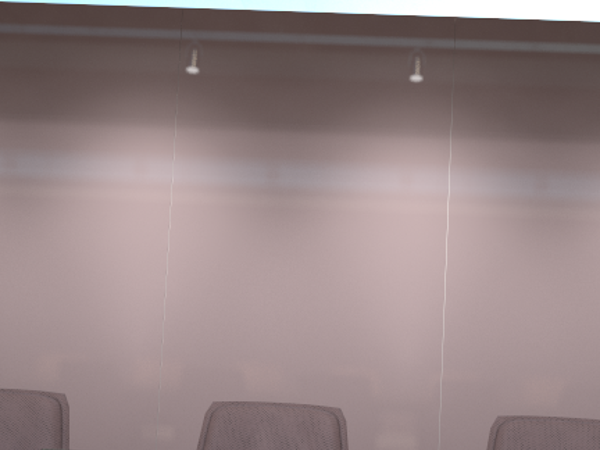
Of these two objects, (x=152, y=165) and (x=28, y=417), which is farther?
(x=152, y=165)

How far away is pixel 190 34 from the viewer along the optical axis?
23.1 feet

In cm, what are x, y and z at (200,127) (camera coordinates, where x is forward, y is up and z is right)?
(699, 55, -56)

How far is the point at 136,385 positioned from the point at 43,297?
0.72 metres

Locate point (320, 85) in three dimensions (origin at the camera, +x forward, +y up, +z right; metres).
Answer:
(6.96, 0.79, 0.11)

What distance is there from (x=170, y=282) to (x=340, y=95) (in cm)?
143

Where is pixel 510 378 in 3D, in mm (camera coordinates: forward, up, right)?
(6717, -840, 1153)

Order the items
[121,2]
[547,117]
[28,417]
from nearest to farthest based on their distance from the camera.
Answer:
[28,417], [547,117], [121,2]

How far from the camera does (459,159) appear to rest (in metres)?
6.86

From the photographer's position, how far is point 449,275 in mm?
6799

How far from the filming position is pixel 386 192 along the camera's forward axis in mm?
6871

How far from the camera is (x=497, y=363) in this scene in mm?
6730

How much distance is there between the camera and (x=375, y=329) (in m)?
6.80

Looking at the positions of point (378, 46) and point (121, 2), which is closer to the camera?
point (378, 46)

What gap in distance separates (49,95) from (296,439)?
3558 millimetres

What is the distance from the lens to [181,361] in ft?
22.5

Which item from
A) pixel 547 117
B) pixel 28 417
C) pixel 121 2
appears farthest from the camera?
pixel 121 2

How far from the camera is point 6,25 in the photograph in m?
7.13

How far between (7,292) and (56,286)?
0.91ft

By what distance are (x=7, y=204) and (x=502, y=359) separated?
9.54 feet

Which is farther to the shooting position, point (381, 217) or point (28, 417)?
point (381, 217)

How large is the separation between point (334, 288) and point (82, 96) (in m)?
1.80

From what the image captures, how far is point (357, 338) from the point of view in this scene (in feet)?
22.3
